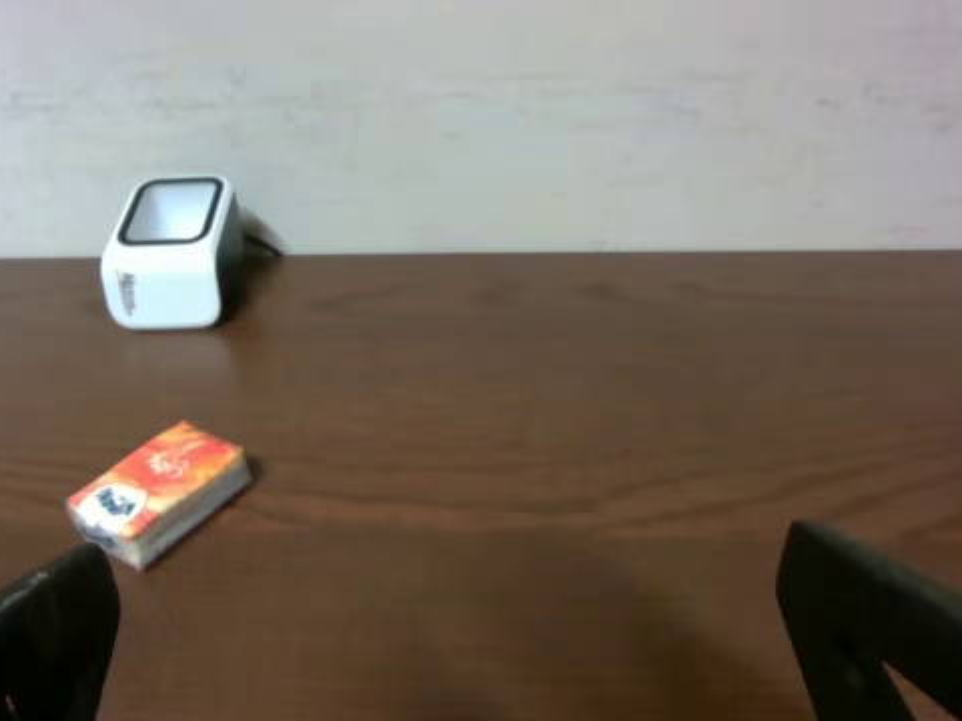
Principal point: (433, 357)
In millimeters, what are the coordinates of the white boxy barcode scanner in a camera-aligned frame (x right, y down, z forward) whose origin is the gripper's fingertip point? -> [-190, -113, 381]
